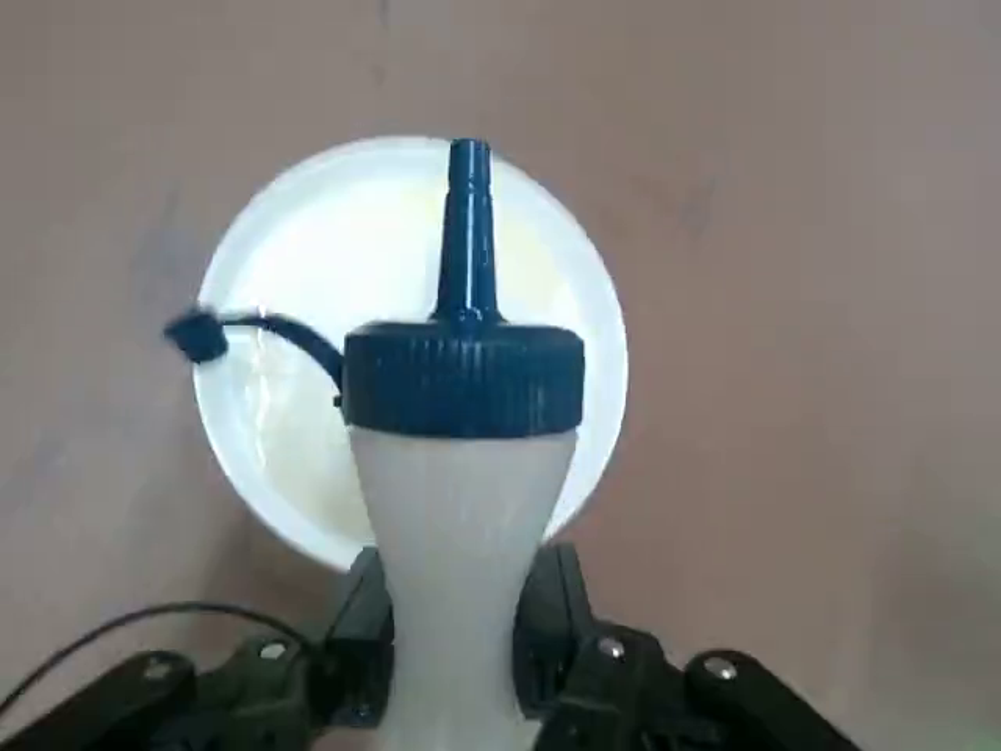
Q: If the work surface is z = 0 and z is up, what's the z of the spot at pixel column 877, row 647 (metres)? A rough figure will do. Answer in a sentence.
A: The spot at pixel column 877, row 647 is 0.00 m above the work surface.
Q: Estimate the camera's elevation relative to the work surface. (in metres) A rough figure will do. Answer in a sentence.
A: The lens's height over the work surface is 0.26 m.
